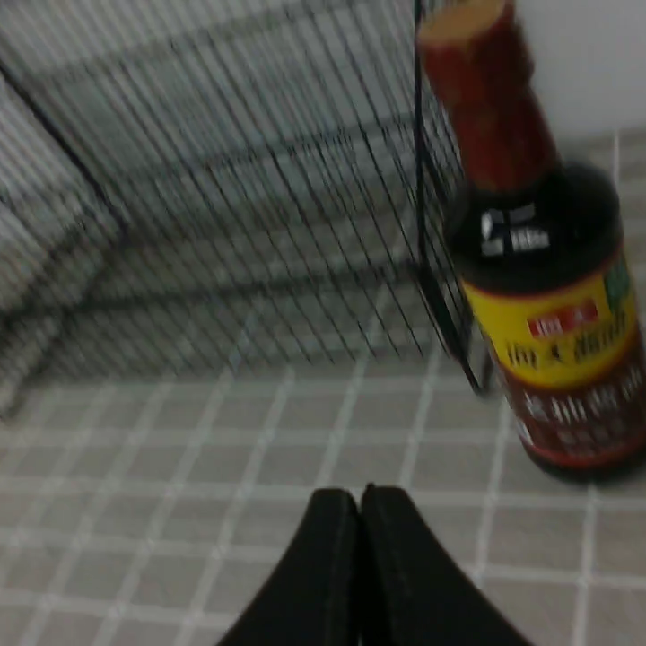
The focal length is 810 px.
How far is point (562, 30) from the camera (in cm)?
53.7
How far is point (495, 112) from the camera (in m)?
0.255
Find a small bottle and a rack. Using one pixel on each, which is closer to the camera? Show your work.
Small bottle: pixel (532, 218), depth ~ 27.9 cm
Rack: pixel (185, 169), depth ~ 69.8 cm
Depths: 27.9 < 69.8
Closer to the camera: small bottle
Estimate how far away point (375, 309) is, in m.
0.521
